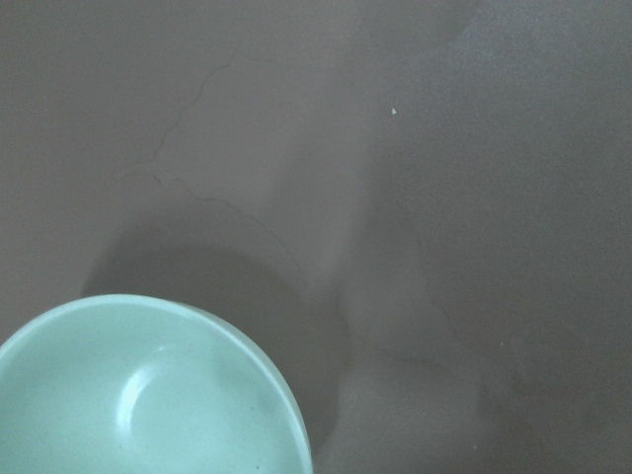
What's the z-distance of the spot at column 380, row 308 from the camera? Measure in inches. About 8.0 inches.
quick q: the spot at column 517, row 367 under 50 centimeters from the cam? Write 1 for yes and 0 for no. 1
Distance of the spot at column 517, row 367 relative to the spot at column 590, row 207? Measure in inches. Approximately 2.9 inches.
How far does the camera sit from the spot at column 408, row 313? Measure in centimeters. About 20.2 centimeters from the camera.
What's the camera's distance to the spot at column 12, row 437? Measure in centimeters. Roughly 16.7 centimeters from the viewpoint.
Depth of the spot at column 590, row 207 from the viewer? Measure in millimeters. Roughly 192 millimeters.
